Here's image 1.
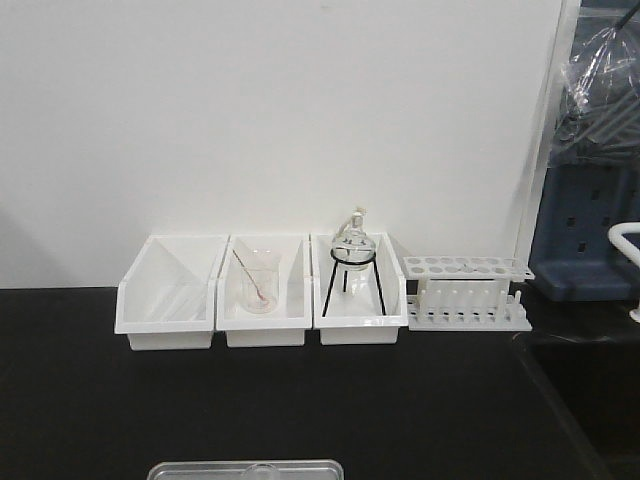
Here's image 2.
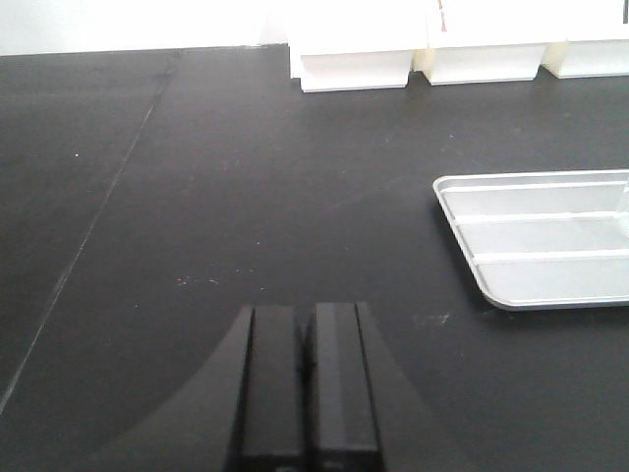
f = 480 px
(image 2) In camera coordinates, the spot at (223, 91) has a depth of 60 cm.
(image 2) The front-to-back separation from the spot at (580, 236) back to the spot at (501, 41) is 20 cm.
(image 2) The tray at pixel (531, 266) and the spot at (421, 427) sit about 28 cm from each other.
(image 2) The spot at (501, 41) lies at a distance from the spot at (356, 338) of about 53 cm.
